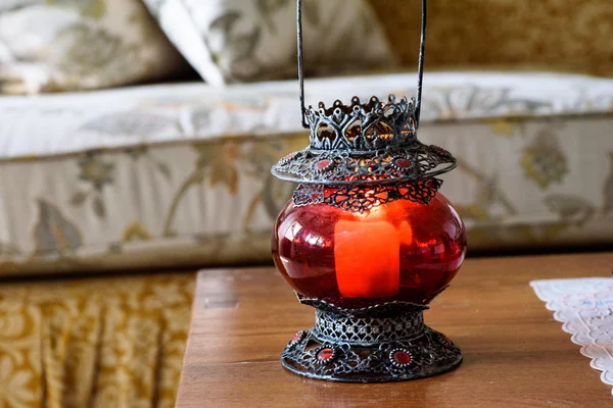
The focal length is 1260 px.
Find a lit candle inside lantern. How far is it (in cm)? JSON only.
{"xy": [367, 258], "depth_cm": 81.2}
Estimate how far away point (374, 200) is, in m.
0.814
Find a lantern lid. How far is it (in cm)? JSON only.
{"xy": [364, 146], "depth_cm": 81.4}
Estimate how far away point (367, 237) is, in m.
0.811
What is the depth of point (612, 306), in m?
0.957
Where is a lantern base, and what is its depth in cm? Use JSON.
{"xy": [371, 346], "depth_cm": 84.7}
